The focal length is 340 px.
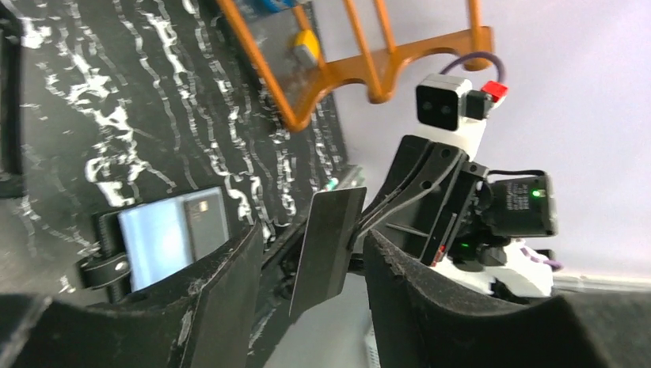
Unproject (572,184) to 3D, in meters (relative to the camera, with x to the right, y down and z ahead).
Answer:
(0.479, 0.002, 0.673)

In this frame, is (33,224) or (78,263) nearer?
(33,224)

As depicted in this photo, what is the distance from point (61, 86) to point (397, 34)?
577mm

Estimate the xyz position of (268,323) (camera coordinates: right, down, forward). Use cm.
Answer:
(-8.4, 20.6, 50.0)

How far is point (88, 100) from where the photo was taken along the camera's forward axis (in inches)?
11.38

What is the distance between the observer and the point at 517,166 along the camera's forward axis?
69.8cm

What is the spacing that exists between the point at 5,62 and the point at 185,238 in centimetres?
20.6

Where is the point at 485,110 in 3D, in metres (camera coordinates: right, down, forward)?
(0.134, -0.062, 0.292)

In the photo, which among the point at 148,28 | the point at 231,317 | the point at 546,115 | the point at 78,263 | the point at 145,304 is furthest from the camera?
the point at 546,115

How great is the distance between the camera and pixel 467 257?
386 mm

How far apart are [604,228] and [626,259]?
82mm

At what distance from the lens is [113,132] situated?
0.308 metres

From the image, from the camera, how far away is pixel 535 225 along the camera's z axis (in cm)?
31.3

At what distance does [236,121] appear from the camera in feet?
1.509

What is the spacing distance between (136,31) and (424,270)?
366 millimetres

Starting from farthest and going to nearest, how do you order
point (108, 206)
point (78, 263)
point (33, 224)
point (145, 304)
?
point (108, 206), point (78, 263), point (33, 224), point (145, 304)

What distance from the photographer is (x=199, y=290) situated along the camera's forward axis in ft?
0.243

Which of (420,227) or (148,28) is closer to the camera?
(420,227)

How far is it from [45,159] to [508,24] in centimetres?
68.4

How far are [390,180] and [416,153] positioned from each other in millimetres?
34

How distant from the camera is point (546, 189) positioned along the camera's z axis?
1.014 ft

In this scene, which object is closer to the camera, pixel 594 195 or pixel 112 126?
pixel 112 126

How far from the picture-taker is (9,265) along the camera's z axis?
235mm
